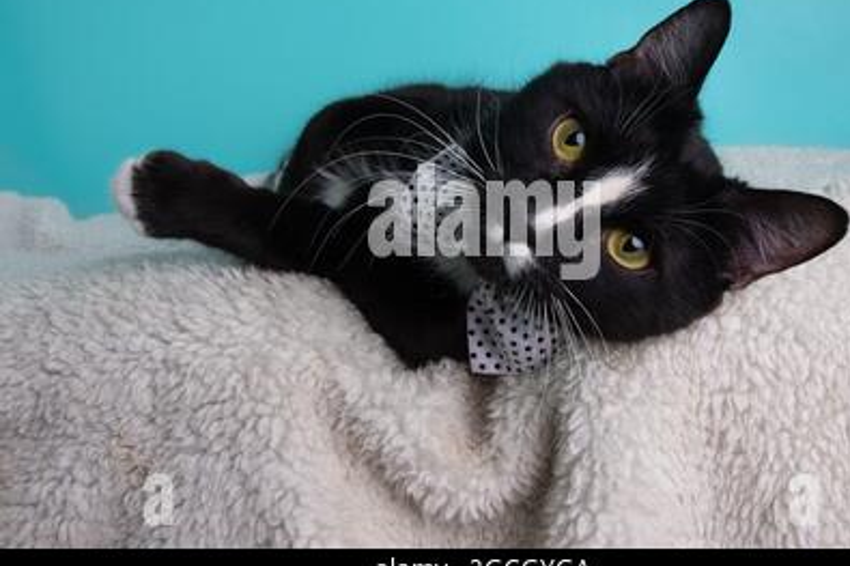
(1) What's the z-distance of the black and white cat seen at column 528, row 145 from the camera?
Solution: 48.5 cm.
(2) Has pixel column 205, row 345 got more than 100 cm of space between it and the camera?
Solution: No.
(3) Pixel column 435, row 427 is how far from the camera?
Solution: 47.0 cm.
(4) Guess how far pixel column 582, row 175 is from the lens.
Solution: 48.2 cm.
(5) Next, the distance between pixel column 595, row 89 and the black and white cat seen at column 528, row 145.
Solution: 3.9 cm.
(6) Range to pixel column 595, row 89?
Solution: 50.4 cm.
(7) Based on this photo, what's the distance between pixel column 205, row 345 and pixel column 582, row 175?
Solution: 14.6 cm.
